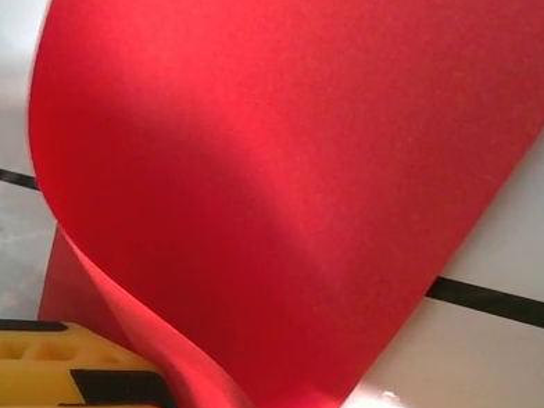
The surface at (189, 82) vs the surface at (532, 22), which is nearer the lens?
surface at (532, 22)

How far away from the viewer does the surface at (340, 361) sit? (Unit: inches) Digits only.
4.1

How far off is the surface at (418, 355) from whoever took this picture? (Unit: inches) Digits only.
3.8

